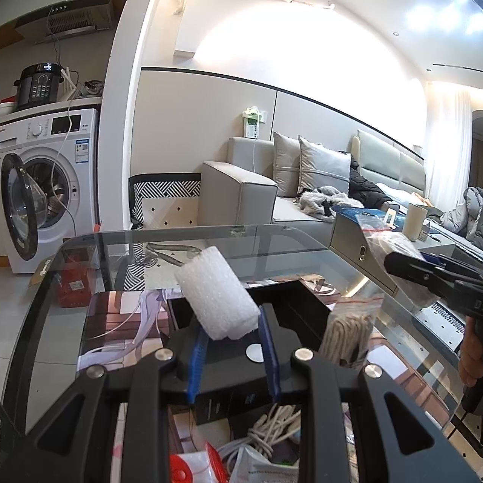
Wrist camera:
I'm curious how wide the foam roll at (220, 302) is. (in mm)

roughly 24 millimeters

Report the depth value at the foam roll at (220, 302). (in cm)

Estimated at 9.2 centimeters.

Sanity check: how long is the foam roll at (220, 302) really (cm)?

Maybe 4.0 centimeters.

